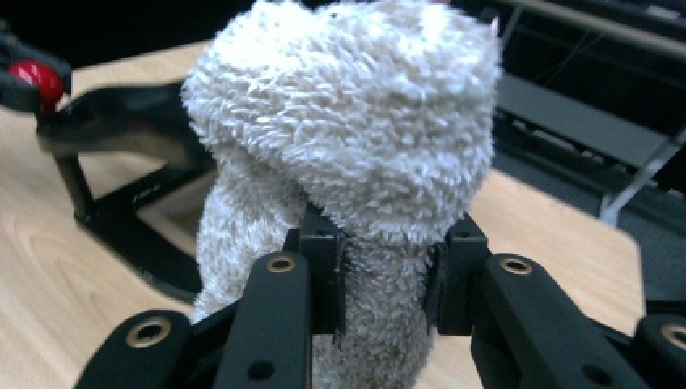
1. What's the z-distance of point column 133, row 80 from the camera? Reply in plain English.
From where the picture was taken, point column 133, row 80 is about 54.0 cm away.
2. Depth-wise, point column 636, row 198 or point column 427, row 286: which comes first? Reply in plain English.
Between point column 427, row 286 and point column 636, row 198, the nearer to the camera turns out to be point column 427, row 286.
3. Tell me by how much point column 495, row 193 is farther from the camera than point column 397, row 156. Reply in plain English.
The extra depth of point column 495, row 193 over point column 397, row 156 is 42.1 cm.
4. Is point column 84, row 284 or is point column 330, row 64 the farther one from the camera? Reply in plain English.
Of point column 84, row 284 and point column 330, row 64, the more distant from the viewpoint is point column 84, row 284.
